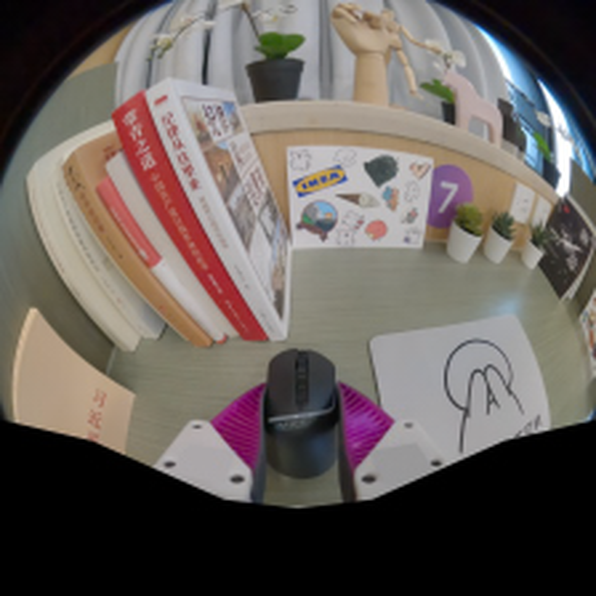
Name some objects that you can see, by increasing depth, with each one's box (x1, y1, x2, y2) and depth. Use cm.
1. book: [112, 90, 266, 341]; 9.3 cm
2. book: [146, 80, 293, 341]; 11.6 cm
3. book: [96, 176, 226, 343]; 12.0 cm
4. purple round sign: [428, 165, 474, 229]; 27.4 cm
5. small white potted plant: [447, 202, 482, 263]; 27.8 cm
6. white sticker sheet: [287, 146, 434, 250]; 28.6 cm

